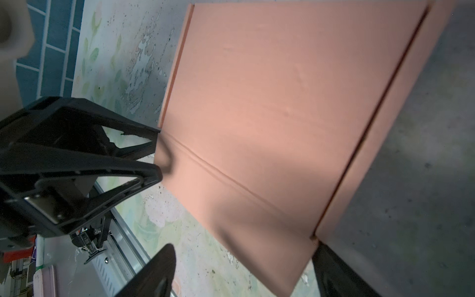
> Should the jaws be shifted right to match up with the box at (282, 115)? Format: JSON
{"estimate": true}
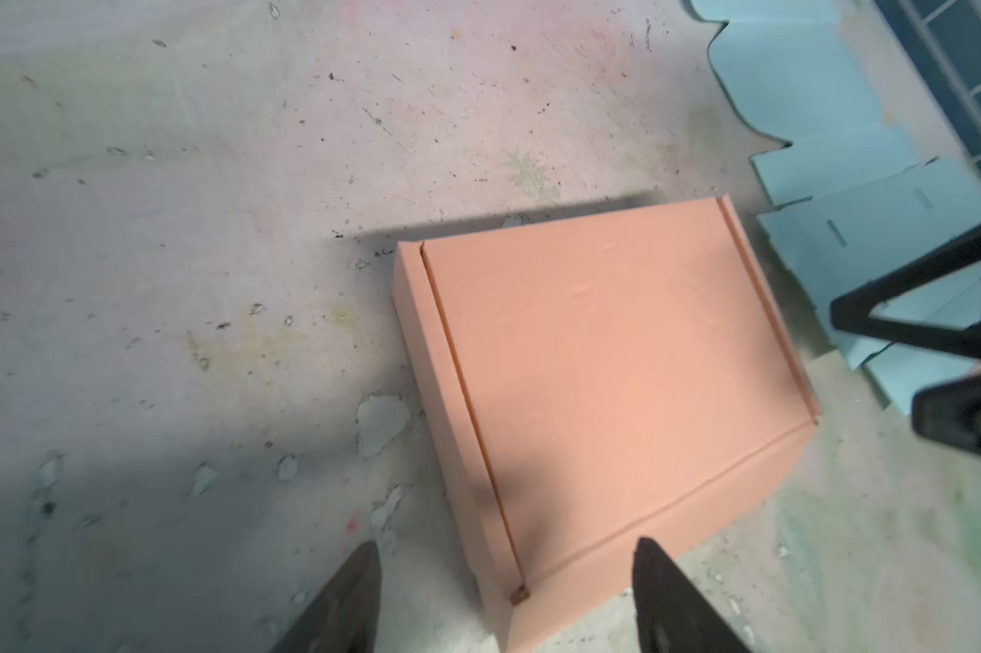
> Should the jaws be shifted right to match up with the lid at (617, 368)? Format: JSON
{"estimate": true}
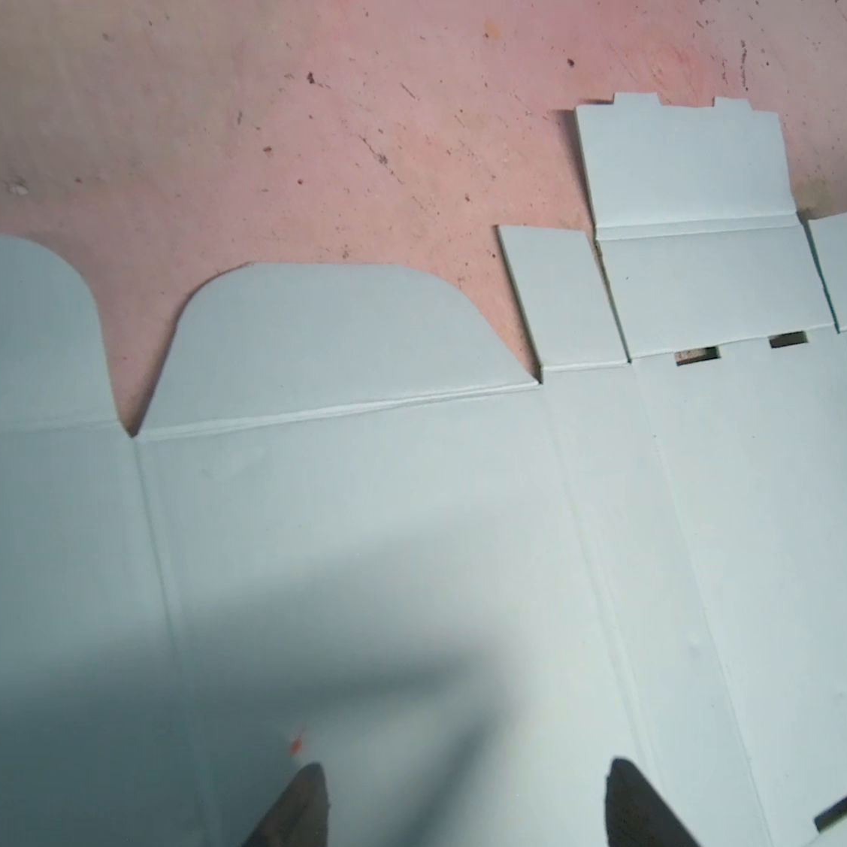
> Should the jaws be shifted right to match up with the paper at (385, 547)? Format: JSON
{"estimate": false}
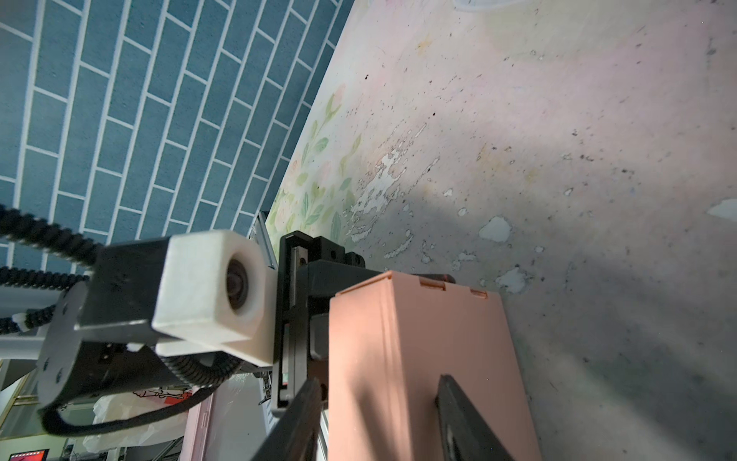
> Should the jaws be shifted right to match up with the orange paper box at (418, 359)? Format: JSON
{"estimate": true}
